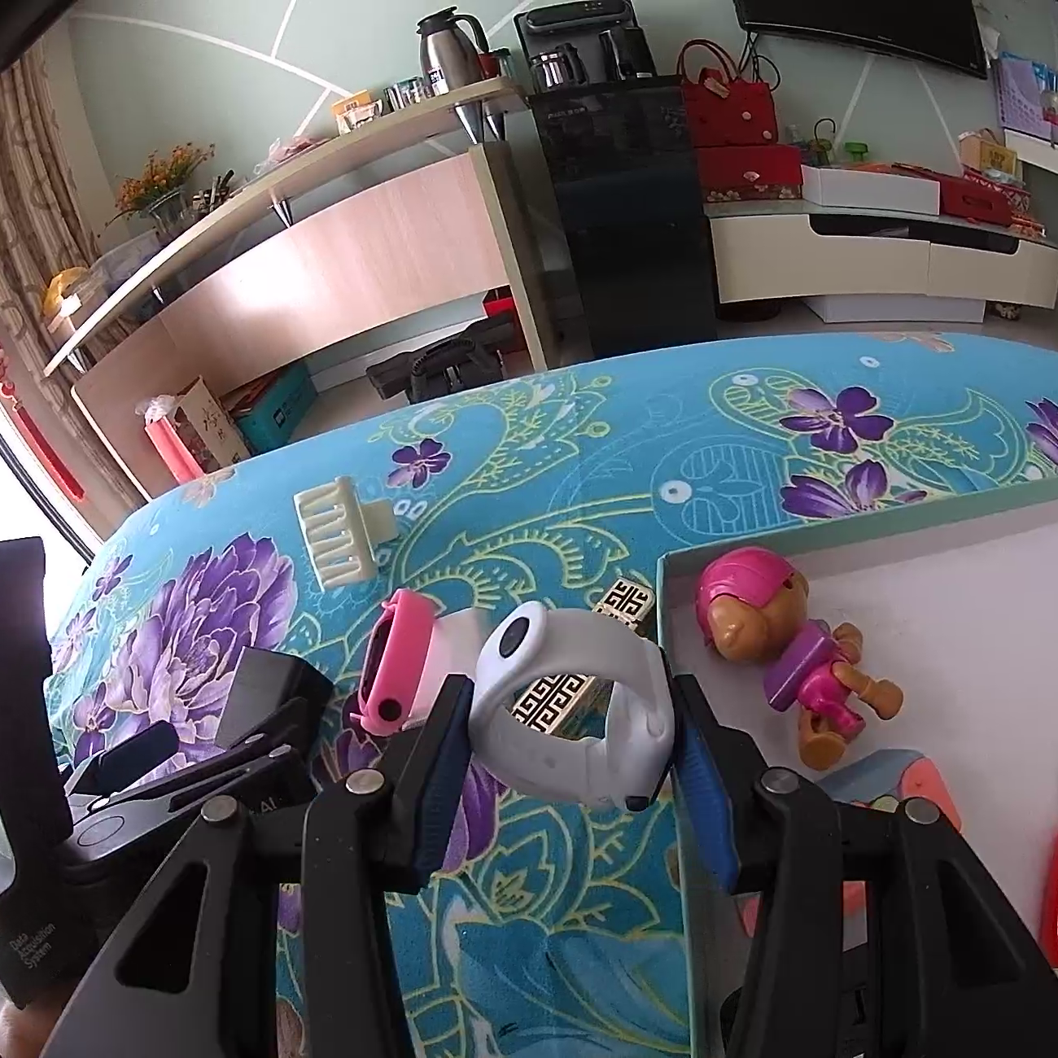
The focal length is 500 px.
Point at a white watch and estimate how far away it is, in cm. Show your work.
Location: (619, 769)
Edge pixels: (474, 689), (674, 723)
Apparent size = √((674 − 474)² + (723 − 689)²) = 203 px
Physical size ≈ 4.2 cm
Depth = focal length × physical size / apparent size = 500 × 4.2 / 203 = 10.3 cm
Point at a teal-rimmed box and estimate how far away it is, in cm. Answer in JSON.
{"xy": [710, 916], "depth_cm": 10.9}
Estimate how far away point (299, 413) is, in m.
1.465
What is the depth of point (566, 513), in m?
0.241
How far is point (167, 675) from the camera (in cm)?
23.7
